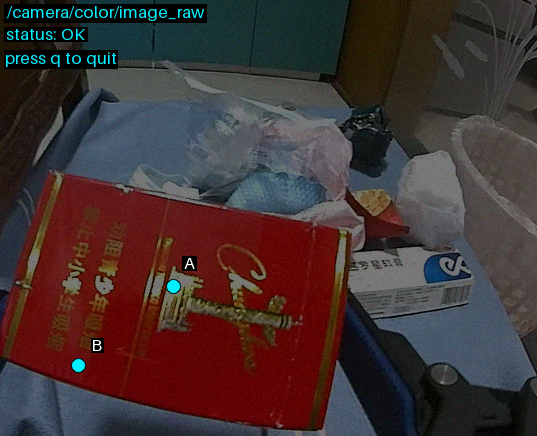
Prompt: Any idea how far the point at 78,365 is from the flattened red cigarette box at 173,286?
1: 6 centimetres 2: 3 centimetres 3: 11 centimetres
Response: 2

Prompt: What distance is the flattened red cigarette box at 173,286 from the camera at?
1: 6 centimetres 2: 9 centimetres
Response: 2

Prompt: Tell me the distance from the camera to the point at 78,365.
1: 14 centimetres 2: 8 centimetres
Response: 2

